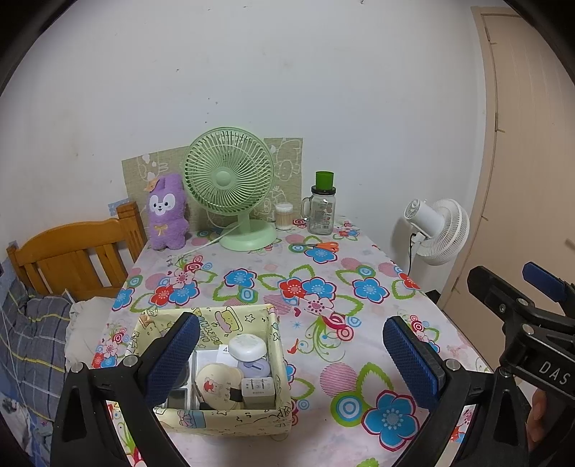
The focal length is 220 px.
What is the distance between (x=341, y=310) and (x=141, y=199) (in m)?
0.680

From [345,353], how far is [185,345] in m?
0.293

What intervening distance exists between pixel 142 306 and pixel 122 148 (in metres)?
0.504

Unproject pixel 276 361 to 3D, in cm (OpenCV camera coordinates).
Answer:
(-1.5, 12.1, 21.9)

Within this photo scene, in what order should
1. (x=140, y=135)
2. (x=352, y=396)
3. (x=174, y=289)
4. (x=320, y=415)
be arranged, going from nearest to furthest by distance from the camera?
(x=320, y=415), (x=352, y=396), (x=174, y=289), (x=140, y=135)

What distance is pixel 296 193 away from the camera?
0.735m

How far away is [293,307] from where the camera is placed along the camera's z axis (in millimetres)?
414

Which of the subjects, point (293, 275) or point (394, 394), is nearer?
point (394, 394)

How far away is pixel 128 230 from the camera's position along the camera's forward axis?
58.6cm

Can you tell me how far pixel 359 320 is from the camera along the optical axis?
0.381 meters

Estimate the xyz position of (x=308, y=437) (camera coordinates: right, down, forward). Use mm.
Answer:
(24, 236, 205)

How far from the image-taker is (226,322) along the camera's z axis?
285 mm

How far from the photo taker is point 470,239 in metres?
0.986

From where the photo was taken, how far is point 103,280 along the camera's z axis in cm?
67.0

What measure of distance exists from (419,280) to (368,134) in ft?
3.092

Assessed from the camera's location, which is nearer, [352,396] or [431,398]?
[431,398]

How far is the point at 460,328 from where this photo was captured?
108.7cm

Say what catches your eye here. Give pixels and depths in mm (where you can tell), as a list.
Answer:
- green desk fan [229,186]: 457 mm
- white charger block [256,389]: 223 mm
- glass jar [321,212]
- table [359,287]: 460 mm
- round cream-coloured disc [215,382]: 240 mm
- white rounded case [247,346]: 266 mm
